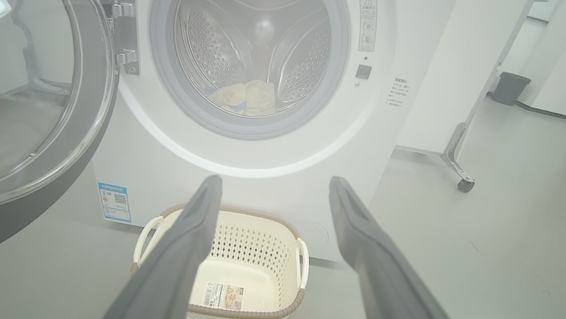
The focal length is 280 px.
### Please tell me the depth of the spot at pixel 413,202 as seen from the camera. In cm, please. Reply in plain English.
About 102.5 cm.

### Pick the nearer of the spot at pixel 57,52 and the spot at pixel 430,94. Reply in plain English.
The spot at pixel 57,52, by the look of it.

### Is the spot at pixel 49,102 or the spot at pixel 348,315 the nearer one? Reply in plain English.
The spot at pixel 49,102 sits closer.

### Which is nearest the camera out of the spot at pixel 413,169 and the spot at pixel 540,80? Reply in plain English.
The nearer one is the spot at pixel 413,169.

